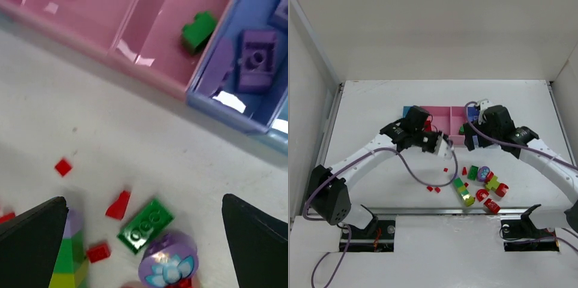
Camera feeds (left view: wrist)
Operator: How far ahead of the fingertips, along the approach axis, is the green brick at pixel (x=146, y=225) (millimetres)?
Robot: 64 mm in the pointing direction.
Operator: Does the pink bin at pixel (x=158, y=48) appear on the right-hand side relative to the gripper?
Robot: yes
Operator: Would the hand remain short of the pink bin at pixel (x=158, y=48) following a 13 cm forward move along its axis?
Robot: yes
